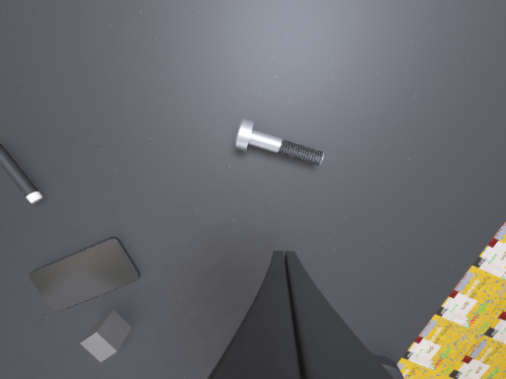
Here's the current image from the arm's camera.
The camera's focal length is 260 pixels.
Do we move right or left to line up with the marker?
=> Left
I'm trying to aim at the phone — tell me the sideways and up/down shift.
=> 0.281 m to the left; 0.165 m down
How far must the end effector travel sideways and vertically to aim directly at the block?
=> 0.241 m to the left; 0.245 m down
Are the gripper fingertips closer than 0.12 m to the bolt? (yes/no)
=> No
